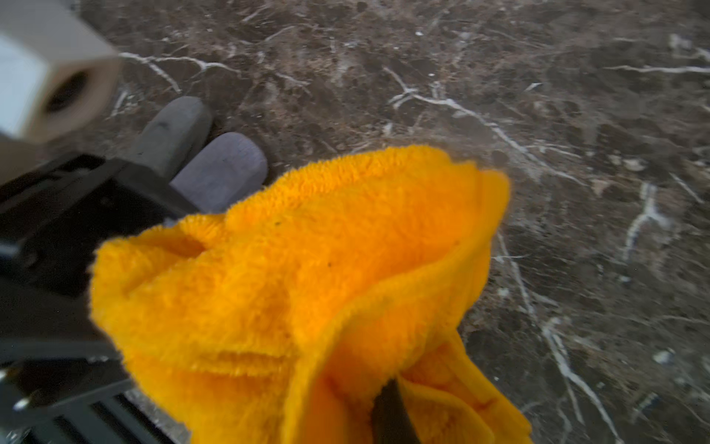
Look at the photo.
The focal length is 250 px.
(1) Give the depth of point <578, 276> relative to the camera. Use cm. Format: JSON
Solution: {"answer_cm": 20.7}
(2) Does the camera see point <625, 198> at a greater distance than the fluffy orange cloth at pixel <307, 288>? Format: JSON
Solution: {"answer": true}
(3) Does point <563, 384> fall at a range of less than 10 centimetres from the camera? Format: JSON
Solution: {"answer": false}
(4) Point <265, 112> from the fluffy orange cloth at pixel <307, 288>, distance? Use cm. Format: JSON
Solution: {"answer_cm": 28.8}
